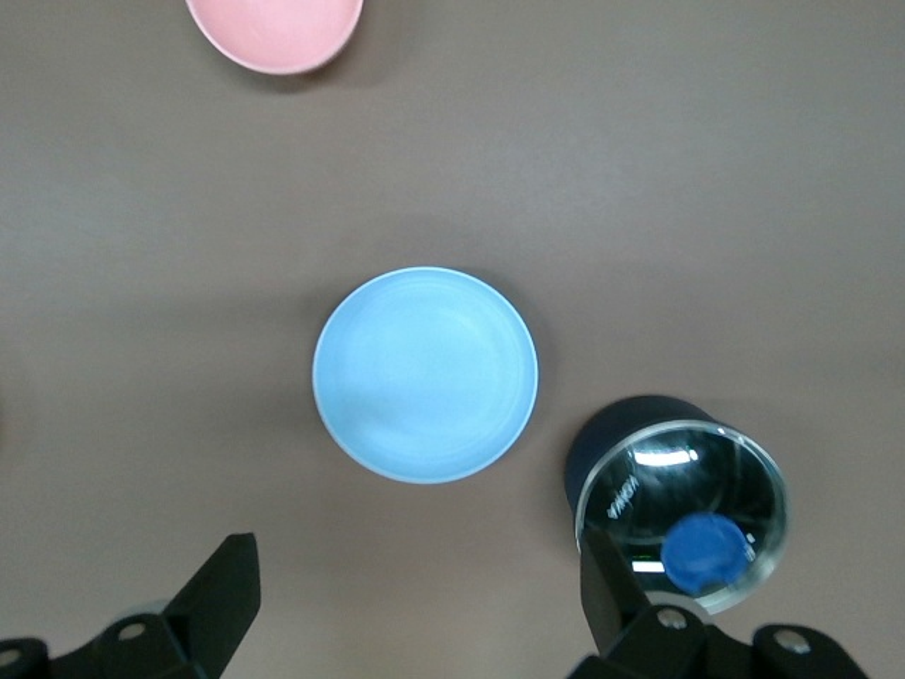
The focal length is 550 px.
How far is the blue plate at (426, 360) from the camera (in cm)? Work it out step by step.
Actual span ≈ 19.9 cm
Edge pixels: (313, 375), (536, 375)
Apparent span = 536 − 313 = 223 px
Distance = focal length × actual span / apparent span = 550 × 19.9 / 223 = 49.1 cm
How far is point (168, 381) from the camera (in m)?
0.516
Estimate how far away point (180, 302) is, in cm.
50.2
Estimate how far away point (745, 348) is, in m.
0.496
